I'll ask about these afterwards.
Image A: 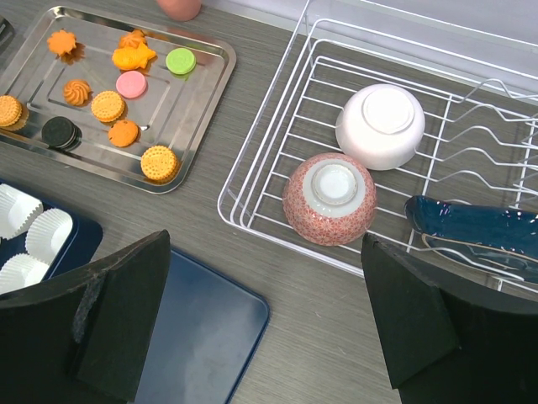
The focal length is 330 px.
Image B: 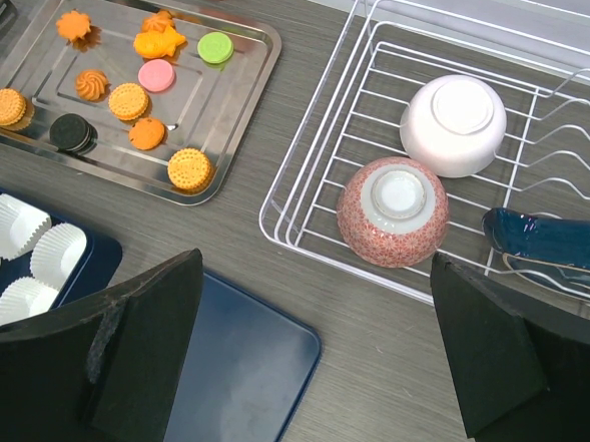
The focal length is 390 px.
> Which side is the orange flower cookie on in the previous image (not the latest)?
left
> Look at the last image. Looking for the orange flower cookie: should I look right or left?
left
